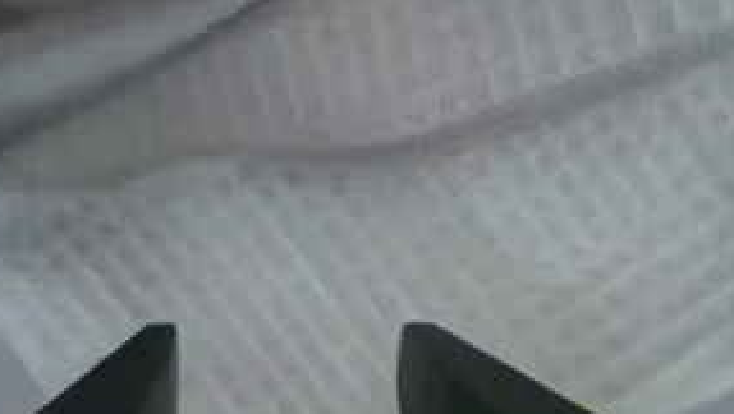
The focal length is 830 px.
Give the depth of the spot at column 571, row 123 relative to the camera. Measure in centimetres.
19.0 cm.

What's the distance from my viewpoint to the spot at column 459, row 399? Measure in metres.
0.088 m.

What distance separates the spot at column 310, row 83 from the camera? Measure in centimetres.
18.6 cm.

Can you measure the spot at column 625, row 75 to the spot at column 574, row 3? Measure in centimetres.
1.9 cm.

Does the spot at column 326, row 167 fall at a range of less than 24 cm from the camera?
Yes.

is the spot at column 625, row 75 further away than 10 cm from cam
Yes.

